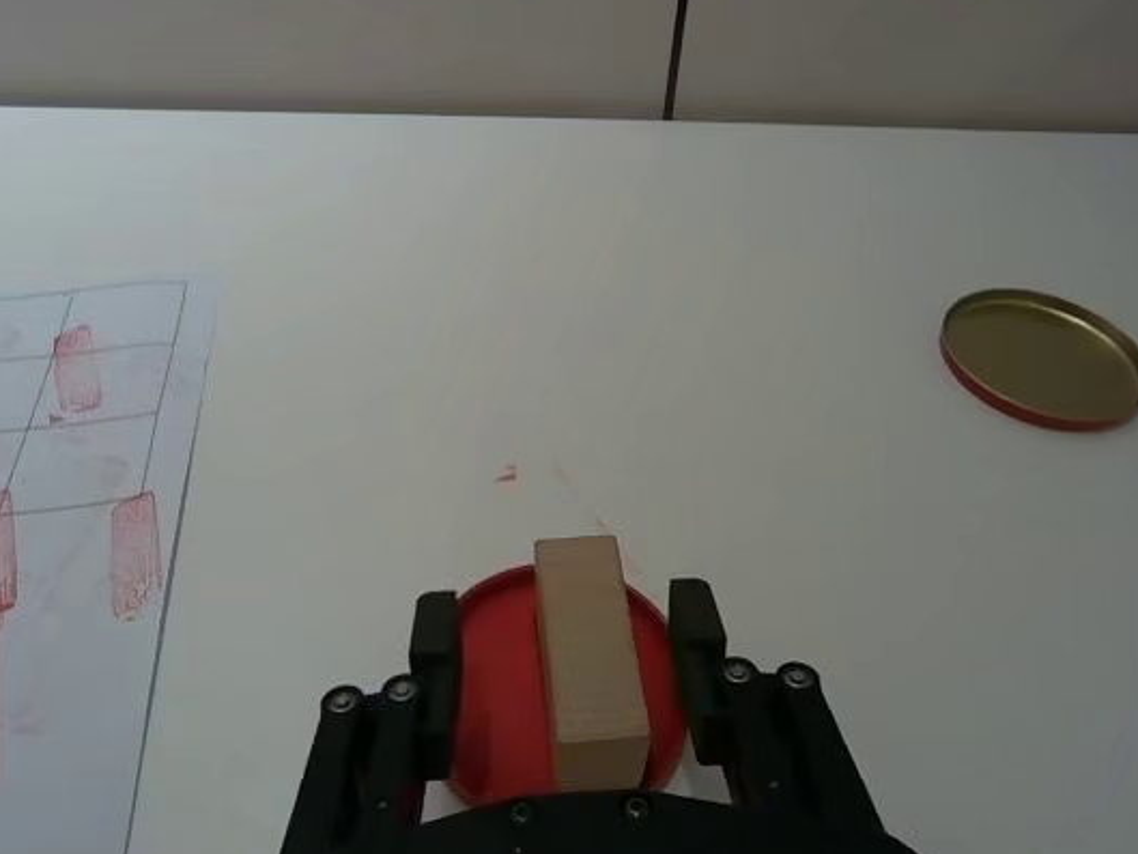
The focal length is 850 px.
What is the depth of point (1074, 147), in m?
0.359
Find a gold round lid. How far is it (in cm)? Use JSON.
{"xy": [1042, 356], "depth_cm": 28.0}
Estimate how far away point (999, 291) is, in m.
0.292
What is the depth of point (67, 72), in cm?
36.8
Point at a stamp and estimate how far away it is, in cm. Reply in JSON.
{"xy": [586, 657], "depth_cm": 16.0}
